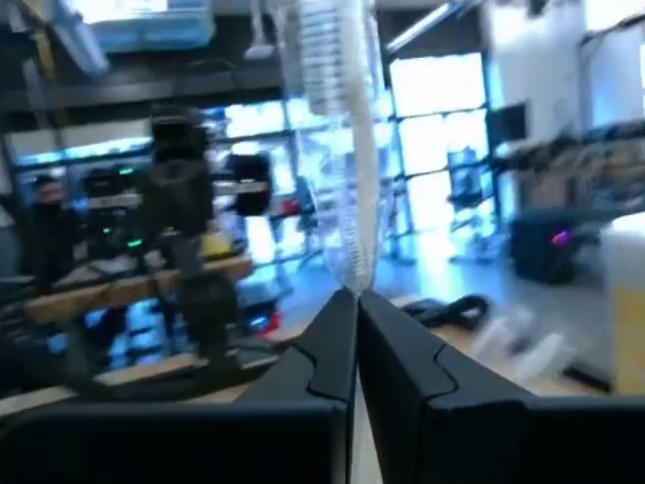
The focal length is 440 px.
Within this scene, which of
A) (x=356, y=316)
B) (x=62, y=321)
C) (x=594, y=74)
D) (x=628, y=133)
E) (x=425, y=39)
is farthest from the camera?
(x=425, y=39)

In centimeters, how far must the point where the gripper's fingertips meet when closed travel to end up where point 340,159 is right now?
3.9

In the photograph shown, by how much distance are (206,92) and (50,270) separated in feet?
8.086

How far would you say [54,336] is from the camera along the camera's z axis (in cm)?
145.4

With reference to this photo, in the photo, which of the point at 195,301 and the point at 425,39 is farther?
the point at 425,39

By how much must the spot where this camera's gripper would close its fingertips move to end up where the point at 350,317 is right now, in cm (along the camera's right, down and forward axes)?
(-0.5, -0.3, -2.3)

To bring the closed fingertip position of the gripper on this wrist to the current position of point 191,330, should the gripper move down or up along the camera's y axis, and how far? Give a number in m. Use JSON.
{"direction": "down", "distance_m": 0.101}

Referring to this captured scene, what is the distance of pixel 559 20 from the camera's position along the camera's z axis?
146.80 inches

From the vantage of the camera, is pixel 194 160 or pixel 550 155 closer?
pixel 194 160

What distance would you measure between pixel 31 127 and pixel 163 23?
123.1 centimetres

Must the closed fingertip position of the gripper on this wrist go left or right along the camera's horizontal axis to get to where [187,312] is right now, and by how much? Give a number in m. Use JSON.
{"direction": "left", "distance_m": 0.187}

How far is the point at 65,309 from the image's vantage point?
1407mm

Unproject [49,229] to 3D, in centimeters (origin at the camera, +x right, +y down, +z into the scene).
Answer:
(-109.4, -5.1, 174.0)

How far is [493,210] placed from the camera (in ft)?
13.609

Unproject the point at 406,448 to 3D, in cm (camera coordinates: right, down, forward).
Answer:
(1.3, 3.3, 7.0)

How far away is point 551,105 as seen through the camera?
385.7 centimetres

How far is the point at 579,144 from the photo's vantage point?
11.174 ft

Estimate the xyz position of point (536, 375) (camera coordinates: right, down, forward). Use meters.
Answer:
(0.248, 0.155, 0.506)

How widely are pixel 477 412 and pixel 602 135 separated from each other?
4042mm

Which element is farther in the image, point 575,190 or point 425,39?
point 425,39

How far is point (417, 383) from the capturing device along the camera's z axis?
6.4cm

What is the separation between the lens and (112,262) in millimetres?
1667

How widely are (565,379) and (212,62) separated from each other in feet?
12.484

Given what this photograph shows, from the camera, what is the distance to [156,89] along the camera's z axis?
3.555m

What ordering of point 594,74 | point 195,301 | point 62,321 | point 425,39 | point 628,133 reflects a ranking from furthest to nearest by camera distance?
point 425,39
point 594,74
point 628,133
point 62,321
point 195,301

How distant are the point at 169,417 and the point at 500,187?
438.0cm

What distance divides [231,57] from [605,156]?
3068mm
